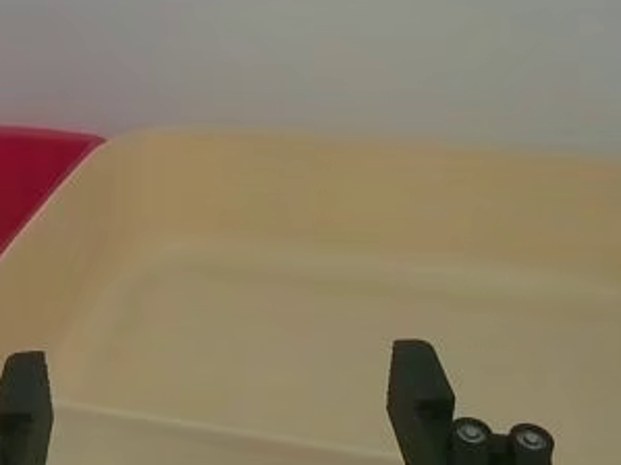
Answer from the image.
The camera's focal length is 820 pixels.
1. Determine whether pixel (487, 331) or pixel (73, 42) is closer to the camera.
Pixel (487, 331), by the look of it.
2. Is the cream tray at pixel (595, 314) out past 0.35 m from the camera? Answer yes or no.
Yes.
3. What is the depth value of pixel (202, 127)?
Its depth is about 0.47 m.
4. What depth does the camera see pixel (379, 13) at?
It's roughly 0.48 m from the lens.
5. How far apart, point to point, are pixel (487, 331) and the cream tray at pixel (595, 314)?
0.06 m
